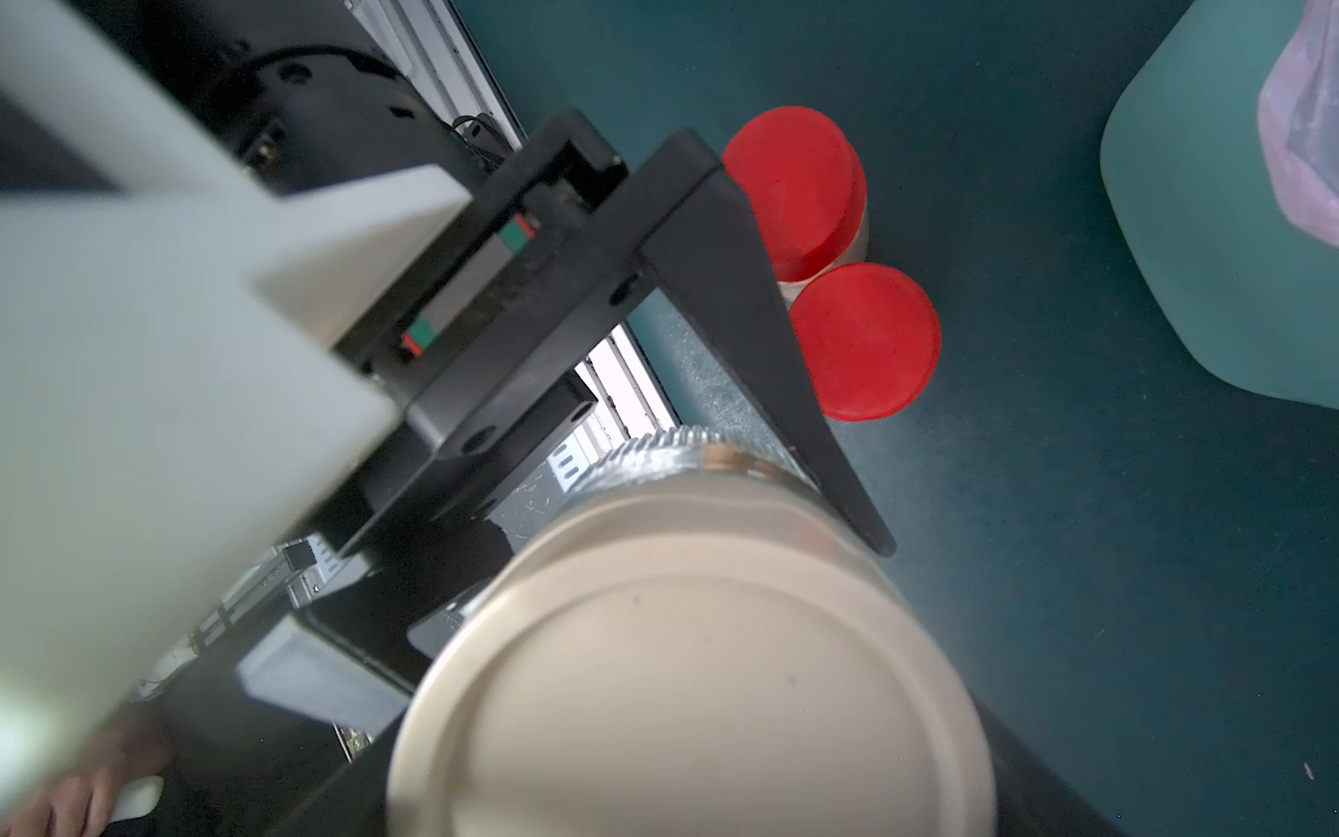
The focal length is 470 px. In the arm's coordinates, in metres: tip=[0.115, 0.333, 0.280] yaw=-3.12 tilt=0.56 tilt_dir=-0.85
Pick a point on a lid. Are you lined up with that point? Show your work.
Lid: at (862, 315)
Spot straight below the gripper: (689, 675)
Gap right in the image ~ 0.026 m
Gap up in the image ~ 0.083 m
Image right, in the arm's axes = (cos(yaw), sin(yaw)) = (cos(-3.12), sin(-3.12)) = (-1.000, -0.022)
Image up, in the arm's axes = (-sin(yaw), cos(yaw)) = (0.022, -1.000)
Move = gap right * image right + gap up * image up = 0.026 * (-1.000, -0.022) + 0.083 * (0.022, -1.000) = (-0.024, -0.084) m
New position = tip + move = (0.115, 0.333) + (-0.024, -0.084) = (0.091, 0.249) m
Length of the move = sqrt((-0.024)**2 + (-0.084)**2) = 0.087 m
Lined up (within 0.02 m)? 0.087 >= 0.02, so no
